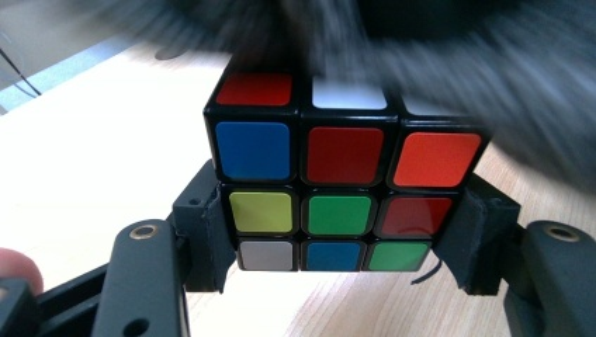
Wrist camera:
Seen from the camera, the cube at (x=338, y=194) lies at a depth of 8.1 centimeters.
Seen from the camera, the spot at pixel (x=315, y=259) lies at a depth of 9.6 centimeters.
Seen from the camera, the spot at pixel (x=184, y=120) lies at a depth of 31.3 centimeters.
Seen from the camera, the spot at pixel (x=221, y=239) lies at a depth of 8.3 centimeters.
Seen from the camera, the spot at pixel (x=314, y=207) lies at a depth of 8.4 centimeters.
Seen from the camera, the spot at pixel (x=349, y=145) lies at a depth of 7.2 centimeters.
